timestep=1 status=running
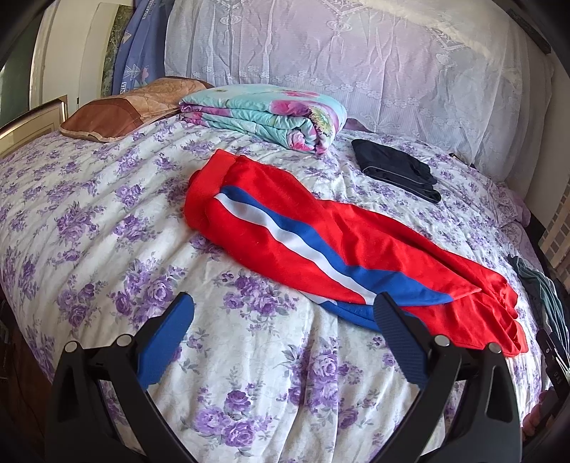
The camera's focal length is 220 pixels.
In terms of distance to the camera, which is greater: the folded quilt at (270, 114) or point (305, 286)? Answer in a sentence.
That would be the folded quilt at (270, 114).

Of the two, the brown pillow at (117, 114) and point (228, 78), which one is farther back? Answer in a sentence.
Point (228, 78) is further.

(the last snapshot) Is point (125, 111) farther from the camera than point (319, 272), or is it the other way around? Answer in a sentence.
That would be point (125, 111).

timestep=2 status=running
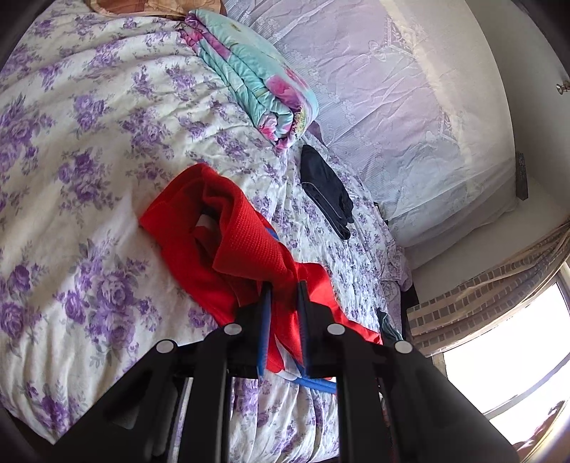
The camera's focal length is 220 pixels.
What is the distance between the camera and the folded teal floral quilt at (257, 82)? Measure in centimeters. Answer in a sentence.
I'd estimate 39cm.

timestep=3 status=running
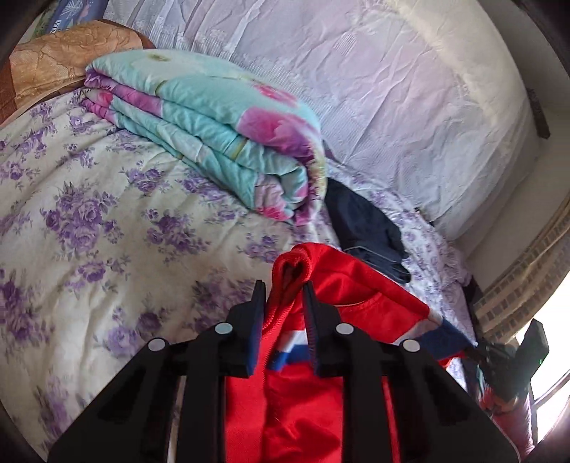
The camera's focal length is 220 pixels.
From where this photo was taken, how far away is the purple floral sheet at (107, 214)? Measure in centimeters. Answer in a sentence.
That's 14cm.

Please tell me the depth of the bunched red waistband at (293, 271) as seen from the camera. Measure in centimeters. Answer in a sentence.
That's 13cm.

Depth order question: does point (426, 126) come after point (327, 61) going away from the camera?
Yes.

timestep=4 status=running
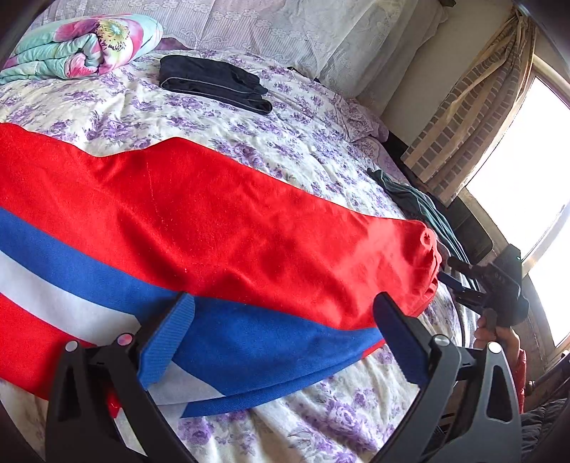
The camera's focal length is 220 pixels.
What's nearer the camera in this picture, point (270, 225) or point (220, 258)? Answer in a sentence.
Point (220, 258) is closest.

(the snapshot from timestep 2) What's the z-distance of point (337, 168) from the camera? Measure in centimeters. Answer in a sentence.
I'd say 82cm.

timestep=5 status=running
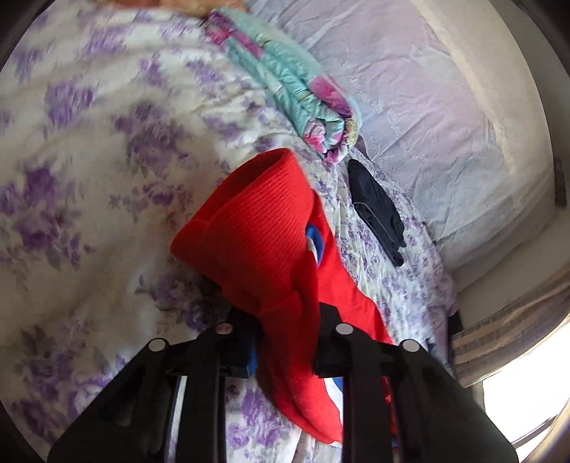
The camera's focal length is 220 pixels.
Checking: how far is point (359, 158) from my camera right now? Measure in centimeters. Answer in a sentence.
Its depth is about 71cm.

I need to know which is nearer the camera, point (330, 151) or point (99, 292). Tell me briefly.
point (99, 292)

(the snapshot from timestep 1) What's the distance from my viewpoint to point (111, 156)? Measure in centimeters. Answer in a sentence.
The camera is 30cm from point (111, 156).

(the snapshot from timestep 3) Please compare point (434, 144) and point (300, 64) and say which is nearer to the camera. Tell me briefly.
Looks like point (300, 64).

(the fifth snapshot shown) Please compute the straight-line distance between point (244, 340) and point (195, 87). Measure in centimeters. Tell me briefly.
Roughly 24cm.

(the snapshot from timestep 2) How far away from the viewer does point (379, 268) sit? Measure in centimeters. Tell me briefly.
Around 97cm.

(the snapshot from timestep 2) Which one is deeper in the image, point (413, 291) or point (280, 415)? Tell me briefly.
Point (413, 291), I'd say.

